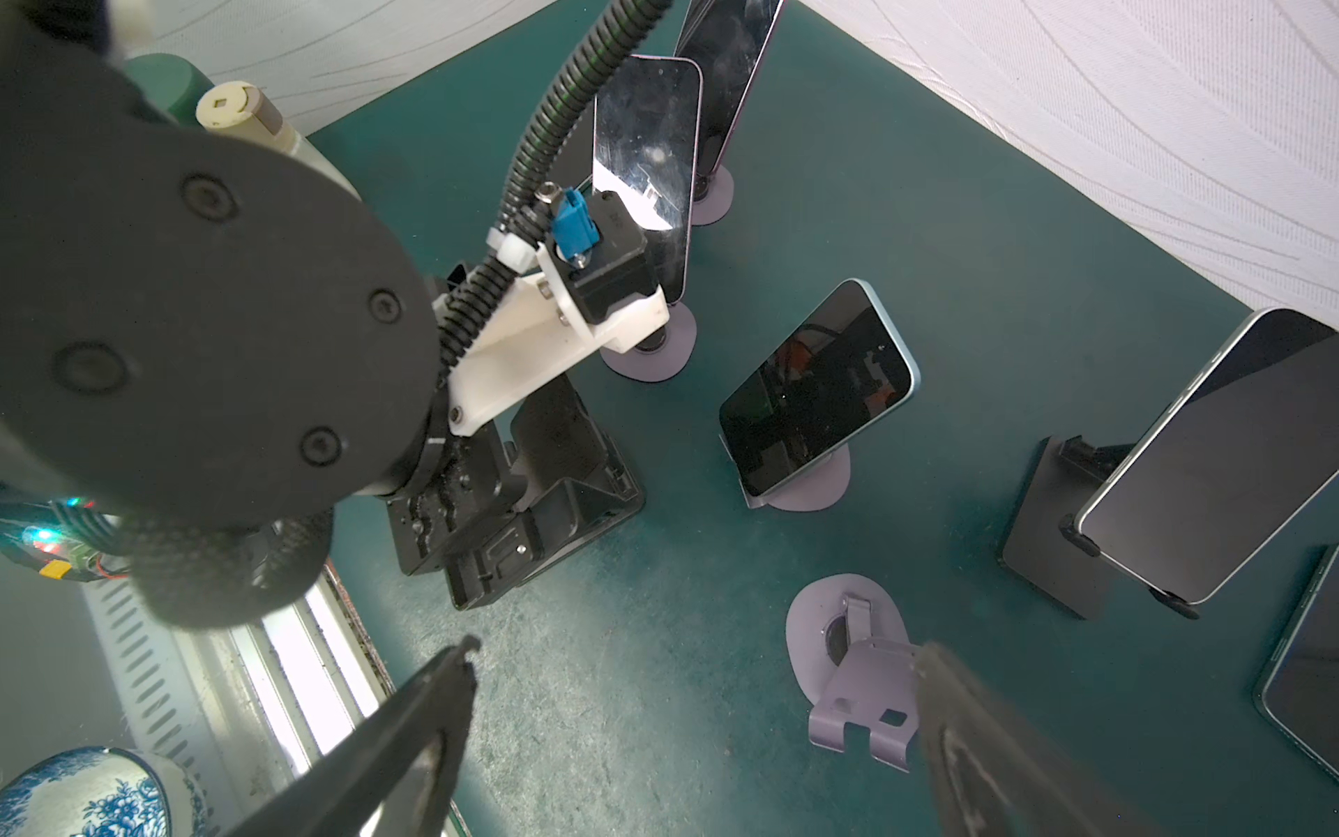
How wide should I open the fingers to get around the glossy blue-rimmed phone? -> About 71 mm, judging by the image.
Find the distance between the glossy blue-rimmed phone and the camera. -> 277 mm from the camera.
